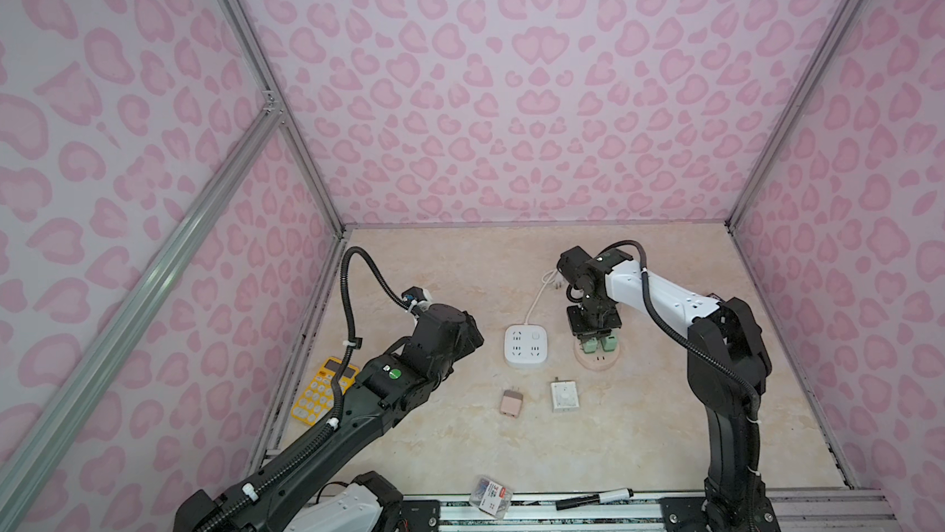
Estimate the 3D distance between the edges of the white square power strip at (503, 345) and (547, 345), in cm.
10.2
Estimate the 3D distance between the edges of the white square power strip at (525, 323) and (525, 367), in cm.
10.4
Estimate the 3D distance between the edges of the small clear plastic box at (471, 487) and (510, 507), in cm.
7.9
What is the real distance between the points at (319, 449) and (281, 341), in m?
0.642
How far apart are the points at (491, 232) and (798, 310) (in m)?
0.812
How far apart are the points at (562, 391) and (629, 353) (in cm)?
19.3
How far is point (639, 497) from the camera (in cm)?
77.9
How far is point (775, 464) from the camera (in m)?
0.820
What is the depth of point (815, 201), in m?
0.952
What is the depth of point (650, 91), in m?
0.962
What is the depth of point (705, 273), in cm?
111.6
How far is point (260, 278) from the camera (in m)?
0.927
